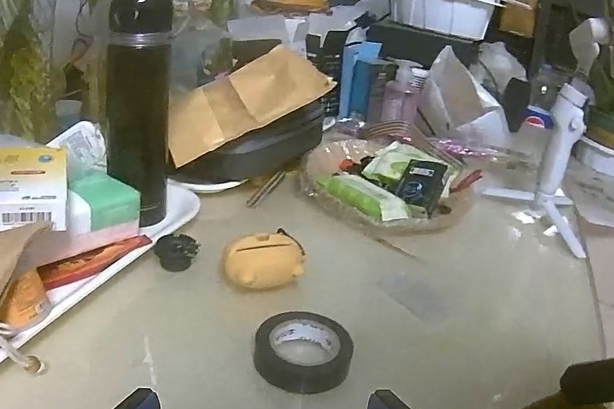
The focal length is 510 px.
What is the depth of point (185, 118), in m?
0.550
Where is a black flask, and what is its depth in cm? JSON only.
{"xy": [137, 107], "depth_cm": 45.2}
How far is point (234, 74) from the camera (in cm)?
59.1
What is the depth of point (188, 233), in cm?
52.2
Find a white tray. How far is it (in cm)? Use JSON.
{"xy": [158, 231], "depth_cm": 47.8}
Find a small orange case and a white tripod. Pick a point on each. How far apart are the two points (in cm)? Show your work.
Small orange case: pixel (264, 259), depth ≈ 42.5 cm
White tripod: pixel (563, 135), depth ≈ 56.7 cm
Gap in the image plane ≈ 42.7 cm
Depth gap = 56.7 - 42.5 = 14.2 cm
Straight-line distance = sqrt(gap in the image plane^2 + depth gap^2) = sqrt(42.7^2 + 14.2^2) = 45.0 cm
